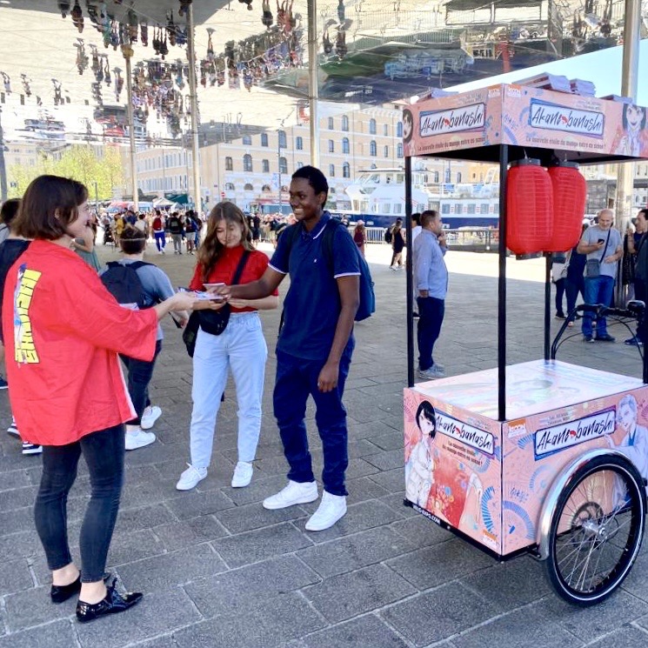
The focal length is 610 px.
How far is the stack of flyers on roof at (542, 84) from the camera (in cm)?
238.5
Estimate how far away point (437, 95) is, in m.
2.568
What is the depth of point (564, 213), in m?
2.580
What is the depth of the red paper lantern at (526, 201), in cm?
243.0
